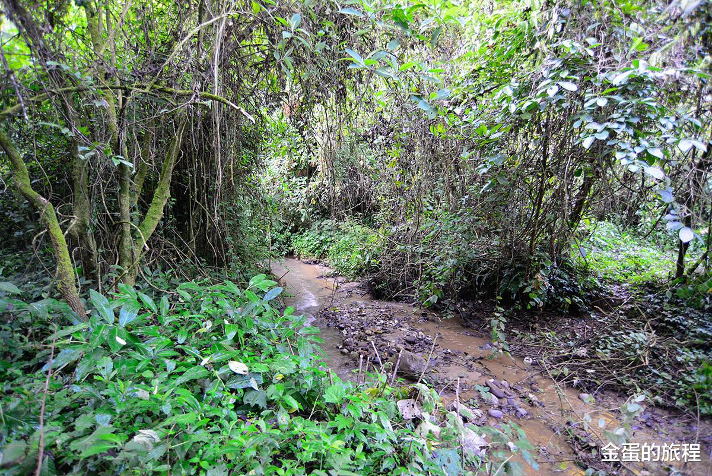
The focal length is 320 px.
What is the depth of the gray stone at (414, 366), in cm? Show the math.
Edges: (398, 357), (428, 365)
Actual size ≈ 30.3 cm
Size in the image = √((428 − 398)² + (365 − 357)²) = 31 px
Distance = focal length × actual size ÷ size in the image = 320 × 30.3 ÷ 31 = 312.8 cm
